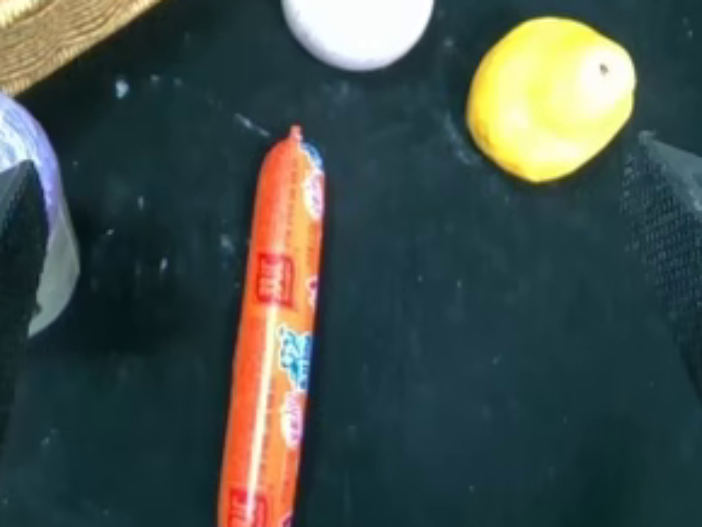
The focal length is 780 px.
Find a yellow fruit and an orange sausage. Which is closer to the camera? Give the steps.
Yellow fruit: at (553, 95), depth ~ 32.2 cm
Orange sausage: at (267, 419), depth ~ 29.2 cm
Depths: 29.2 < 32.2
Answer: orange sausage
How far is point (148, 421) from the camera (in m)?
0.31
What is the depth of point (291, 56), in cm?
36.6
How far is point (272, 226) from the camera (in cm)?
31.6
